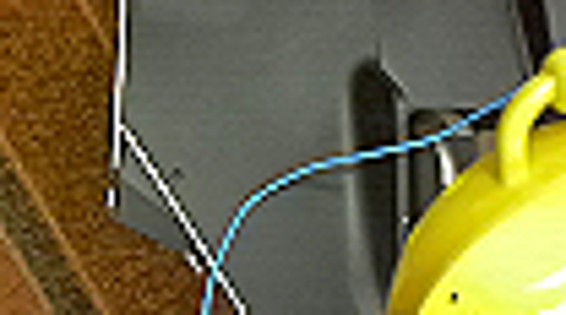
Is the separation between the spot at (231, 219) and the camera under 0.21 meters? Return JSON. -> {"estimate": false}
How far away from the viewer does the spot at (13, 73) sit in meters? Return JSON. -> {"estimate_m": 0.671}
Tell me the distance from the viewpoint to the spot at (508, 40). Give it in meters. Return JSON. -> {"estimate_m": 0.522}
What is the depth value of the spot at (394, 241) in meters? Return JSON. -> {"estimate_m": 0.394}
Find the depth of the spot at (367, 306). Give it in meters. Return JSON. -> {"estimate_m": 0.394}
What's the distance between the spot at (367, 306) and the spot at (508, 40) in meters? Return JSON. -> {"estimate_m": 0.330}
